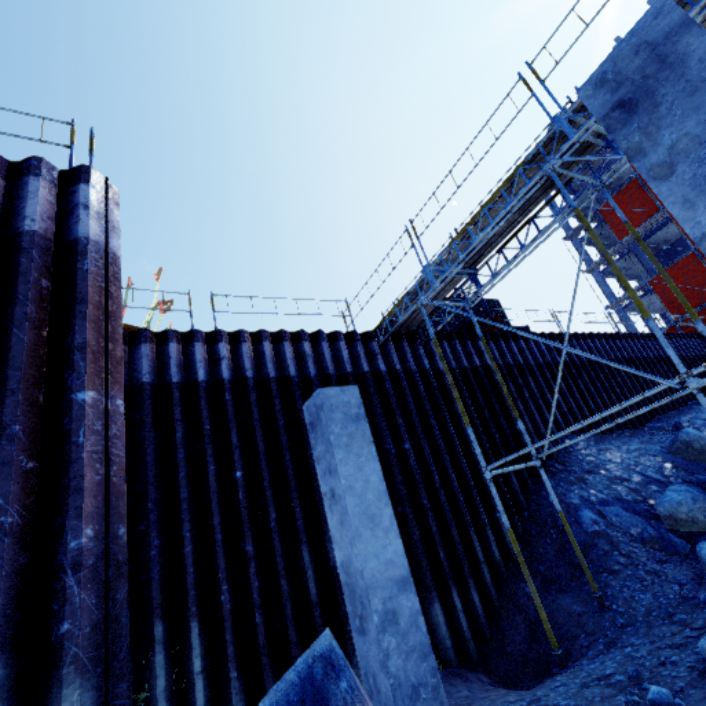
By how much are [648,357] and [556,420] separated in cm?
823

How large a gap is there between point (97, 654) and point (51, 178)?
5.17 metres

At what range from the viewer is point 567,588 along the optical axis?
9.30 meters

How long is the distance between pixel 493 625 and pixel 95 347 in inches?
365

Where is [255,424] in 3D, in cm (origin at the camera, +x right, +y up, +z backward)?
(-199, -144, -931)

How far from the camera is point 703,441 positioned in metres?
11.7

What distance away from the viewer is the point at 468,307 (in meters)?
10.7

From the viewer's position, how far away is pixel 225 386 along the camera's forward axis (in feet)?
30.9

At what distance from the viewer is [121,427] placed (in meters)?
4.73

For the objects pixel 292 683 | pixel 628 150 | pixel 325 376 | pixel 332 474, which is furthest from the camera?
pixel 325 376

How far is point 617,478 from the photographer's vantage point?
11.5 m

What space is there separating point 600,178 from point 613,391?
422 inches

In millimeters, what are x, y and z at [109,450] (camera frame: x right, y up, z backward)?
(-2343, -926, -4458)

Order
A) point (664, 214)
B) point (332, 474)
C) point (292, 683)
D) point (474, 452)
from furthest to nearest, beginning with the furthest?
1. point (664, 214)
2. point (474, 452)
3. point (332, 474)
4. point (292, 683)

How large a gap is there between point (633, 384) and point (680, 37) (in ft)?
57.5

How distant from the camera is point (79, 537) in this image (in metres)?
3.89

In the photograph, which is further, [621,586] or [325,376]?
[325,376]

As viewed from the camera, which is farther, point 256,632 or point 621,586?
point 621,586

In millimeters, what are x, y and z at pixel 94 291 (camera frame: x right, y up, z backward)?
(-2868, 708, -5022)

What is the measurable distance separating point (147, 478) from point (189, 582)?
1855mm

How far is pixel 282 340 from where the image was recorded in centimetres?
1062

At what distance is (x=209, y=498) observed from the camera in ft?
27.2

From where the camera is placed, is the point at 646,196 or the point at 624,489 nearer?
the point at 624,489
